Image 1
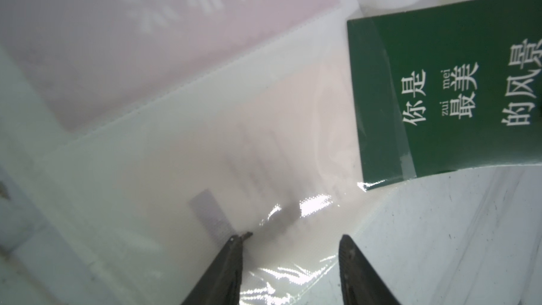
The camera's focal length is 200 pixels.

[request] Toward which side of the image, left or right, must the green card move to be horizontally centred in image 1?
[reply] Left.
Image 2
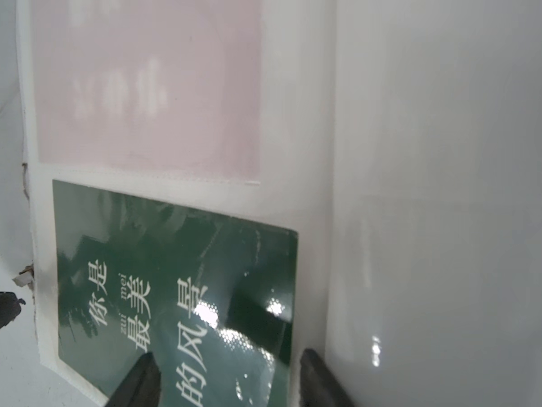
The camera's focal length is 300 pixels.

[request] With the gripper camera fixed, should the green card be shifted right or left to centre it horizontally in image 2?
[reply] Right.
